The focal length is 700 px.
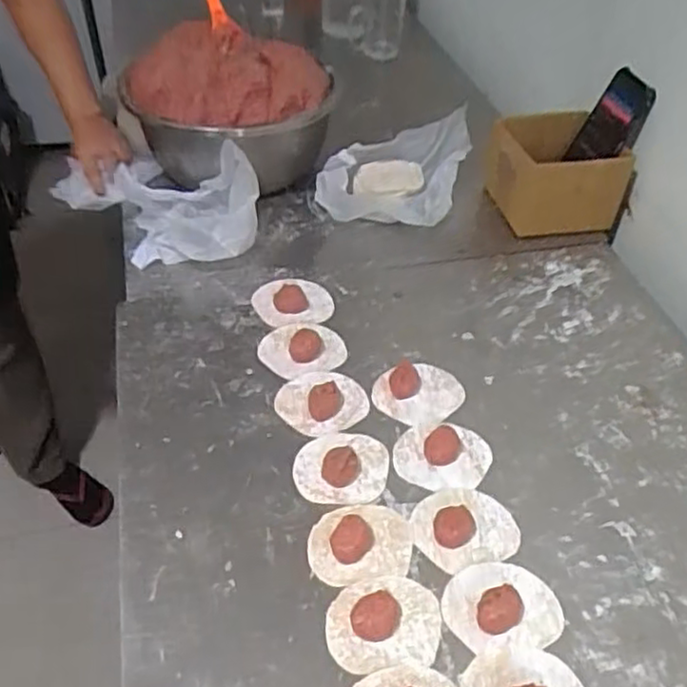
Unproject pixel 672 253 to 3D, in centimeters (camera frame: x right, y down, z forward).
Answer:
(36.1, -9.8, 77.8)

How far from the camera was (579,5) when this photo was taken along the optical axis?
1255mm

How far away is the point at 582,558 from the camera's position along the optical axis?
57.1 centimetres

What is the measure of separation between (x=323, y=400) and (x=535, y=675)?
0.301 metres

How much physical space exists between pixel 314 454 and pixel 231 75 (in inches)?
22.62

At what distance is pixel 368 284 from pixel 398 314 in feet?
0.206

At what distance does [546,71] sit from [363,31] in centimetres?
40.2

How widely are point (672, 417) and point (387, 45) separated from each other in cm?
82.5

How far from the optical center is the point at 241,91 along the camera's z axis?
3.037 ft

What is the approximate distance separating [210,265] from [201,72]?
13.38 inches

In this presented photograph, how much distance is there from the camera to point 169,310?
2.573 feet

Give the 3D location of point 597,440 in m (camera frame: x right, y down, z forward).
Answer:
(0.241, 0.092, 0.664)

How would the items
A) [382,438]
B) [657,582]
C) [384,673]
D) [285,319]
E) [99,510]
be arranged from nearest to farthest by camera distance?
1. [384,673]
2. [657,582]
3. [382,438]
4. [285,319]
5. [99,510]

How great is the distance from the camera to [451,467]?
63.5 centimetres

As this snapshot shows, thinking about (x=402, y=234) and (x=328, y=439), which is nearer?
(x=328, y=439)

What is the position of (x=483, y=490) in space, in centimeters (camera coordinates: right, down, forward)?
(12.5, 13.1, 61.9)

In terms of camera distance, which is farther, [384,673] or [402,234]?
[402,234]

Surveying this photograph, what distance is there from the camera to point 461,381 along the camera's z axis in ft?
2.352

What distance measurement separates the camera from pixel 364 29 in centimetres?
119.2

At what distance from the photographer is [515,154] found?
976 millimetres

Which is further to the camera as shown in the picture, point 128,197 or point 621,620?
point 128,197

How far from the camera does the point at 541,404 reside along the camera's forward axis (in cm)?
69.0

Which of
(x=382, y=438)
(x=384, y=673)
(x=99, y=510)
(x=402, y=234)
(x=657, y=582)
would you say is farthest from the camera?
(x=99, y=510)
